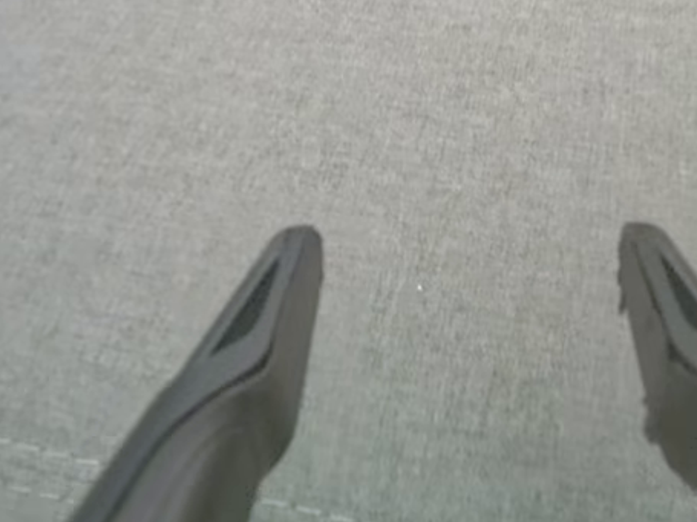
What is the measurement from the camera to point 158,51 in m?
0.21

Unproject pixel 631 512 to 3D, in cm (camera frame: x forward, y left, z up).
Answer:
(13.1, -5.0, -4.5)

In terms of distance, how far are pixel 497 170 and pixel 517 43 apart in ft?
0.15

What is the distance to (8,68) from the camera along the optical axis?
218 millimetres

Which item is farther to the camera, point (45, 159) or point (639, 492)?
point (45, 159)

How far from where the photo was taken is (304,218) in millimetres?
174

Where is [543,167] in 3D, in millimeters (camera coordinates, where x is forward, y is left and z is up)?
(172, -46, 22)

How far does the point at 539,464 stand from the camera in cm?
13.8

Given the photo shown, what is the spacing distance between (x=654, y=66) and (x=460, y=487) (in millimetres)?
120

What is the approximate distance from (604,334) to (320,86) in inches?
3.86

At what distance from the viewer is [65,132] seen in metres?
0.20

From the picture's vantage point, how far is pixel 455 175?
0.574ft

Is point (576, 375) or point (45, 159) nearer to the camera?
point (576, 375)

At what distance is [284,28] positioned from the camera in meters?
0.21

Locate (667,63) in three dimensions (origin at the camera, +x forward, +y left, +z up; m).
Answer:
(0.187, -0.084, 0.052)

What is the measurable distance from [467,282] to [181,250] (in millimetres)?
65

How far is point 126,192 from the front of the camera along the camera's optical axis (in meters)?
0.19

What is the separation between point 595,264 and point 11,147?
146 mm

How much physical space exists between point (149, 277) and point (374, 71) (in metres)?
0.08

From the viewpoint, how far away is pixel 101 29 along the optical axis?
8.77 inches

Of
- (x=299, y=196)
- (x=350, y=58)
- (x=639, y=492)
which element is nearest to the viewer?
(x=639, y=492)

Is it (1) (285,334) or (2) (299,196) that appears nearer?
(1) (285,334)

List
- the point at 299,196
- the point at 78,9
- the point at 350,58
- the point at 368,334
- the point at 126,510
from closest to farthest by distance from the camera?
the point at 126,510
the point at 368,334
the point at 299,196
the point at 350,58
the point at 78,9
